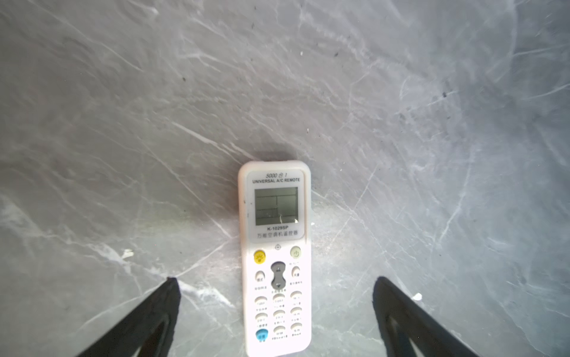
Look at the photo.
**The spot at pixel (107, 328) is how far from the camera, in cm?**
14.3 centimeters

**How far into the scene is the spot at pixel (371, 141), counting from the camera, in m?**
0.165 meters

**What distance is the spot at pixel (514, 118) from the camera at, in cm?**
18.8 centimeters

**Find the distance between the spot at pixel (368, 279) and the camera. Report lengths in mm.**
177 millimeters

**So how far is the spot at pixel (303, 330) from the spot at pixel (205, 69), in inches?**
7.5 inches

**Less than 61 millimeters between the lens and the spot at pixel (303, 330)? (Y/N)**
N

